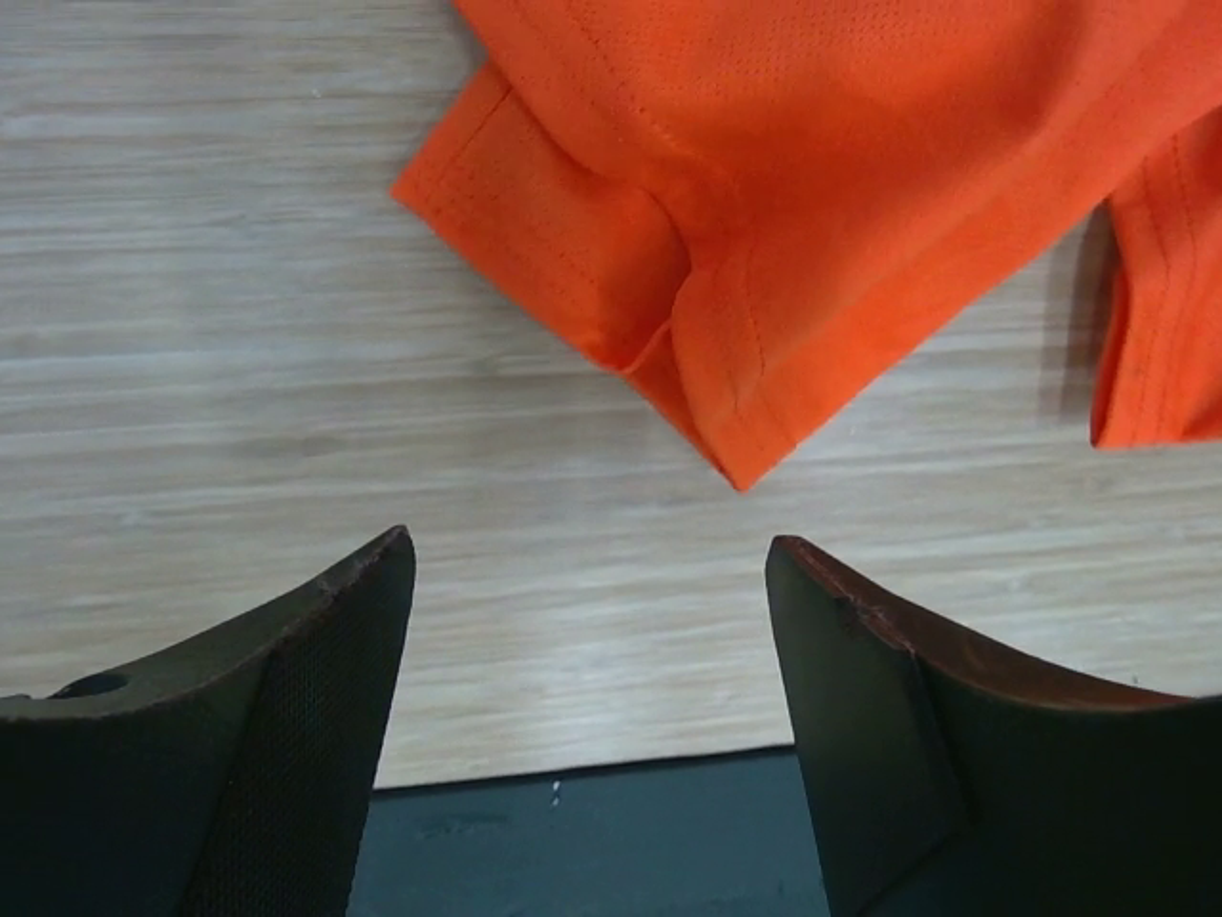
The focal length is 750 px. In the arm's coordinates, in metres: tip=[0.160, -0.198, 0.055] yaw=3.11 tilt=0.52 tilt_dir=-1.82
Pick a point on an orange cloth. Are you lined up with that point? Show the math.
Orange cloth: pixel (745, 199)
Spot straight below the gripper: (574, 466)
Error right in the image ≈ 0.035 m
Error up in the image ≈ 0.066 m
Image right, in the arm's axes = (cos(yaw), sin(yaw)) = (cos(3.11), sin(3.11)) = (-1.000, 0.032)
Image up, in the arm's axes = (-sin(yaw), cos(yaw)) = (-0.032, -1.000)
Move = error right × image right + error up × image up = 0.035 × (-1.000, 0.032) + 0.066 × (-0.032, -1.000) = (-0.037, -0.065) m
Target = tip + move = (0.160, -0.198) + (-0.037, -0.065) = (0.123, -0.263) m
Length of the move = √((-0.037)² + (-0.065)²) = 0.075 m
Lined up (within 0.02 m)? 0.075 ≥ 0.02, so no
